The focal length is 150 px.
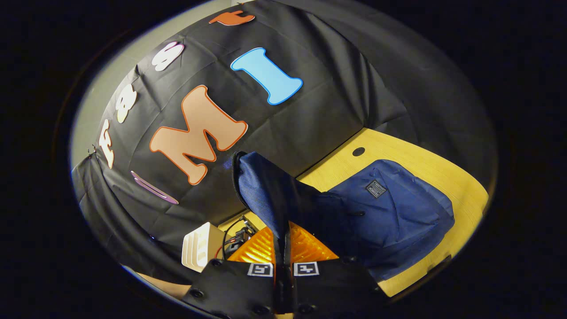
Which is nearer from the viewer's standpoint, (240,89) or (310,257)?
(310,257)

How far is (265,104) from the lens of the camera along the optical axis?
0.312 m

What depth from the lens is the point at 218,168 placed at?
1.239ft

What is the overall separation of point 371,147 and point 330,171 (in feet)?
0.472

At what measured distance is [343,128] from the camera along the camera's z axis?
384 mm

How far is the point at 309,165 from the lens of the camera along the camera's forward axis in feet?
1.372

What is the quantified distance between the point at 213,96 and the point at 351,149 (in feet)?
1.349

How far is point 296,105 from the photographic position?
328 millimetres

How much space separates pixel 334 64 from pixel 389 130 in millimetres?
267

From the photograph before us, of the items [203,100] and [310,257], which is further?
[203,100]

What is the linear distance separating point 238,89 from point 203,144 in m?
0.184

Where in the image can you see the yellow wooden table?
(447, 175)

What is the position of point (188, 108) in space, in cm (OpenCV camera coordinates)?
(-24.5, -16.0, 28.1)

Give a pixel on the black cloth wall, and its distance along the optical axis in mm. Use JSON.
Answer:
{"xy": [310, 124], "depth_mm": 358}

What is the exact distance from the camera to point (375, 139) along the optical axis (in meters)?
0.346

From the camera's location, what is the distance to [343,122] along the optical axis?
14.78 inches

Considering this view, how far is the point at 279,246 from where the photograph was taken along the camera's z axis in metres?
0.091

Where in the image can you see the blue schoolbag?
[390, 212]

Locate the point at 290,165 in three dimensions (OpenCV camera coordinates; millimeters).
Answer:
(20, 9, 405)

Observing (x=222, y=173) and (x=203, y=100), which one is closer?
(x=203, y=100)

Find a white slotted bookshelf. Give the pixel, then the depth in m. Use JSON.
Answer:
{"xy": [201, 250], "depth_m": 0.295}
